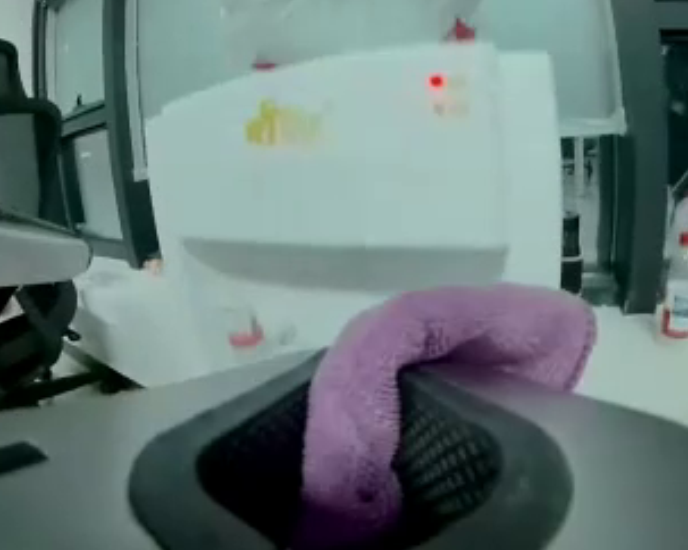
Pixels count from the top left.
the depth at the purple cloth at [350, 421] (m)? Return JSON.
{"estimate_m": 0.084}
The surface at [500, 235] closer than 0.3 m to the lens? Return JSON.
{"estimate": true}
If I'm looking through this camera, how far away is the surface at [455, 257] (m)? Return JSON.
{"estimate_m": 0.204}
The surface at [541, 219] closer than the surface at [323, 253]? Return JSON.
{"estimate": true}
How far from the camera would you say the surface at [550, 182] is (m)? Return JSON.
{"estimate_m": 0.147}
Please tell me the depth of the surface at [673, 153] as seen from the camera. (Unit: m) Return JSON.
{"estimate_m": 0.562}
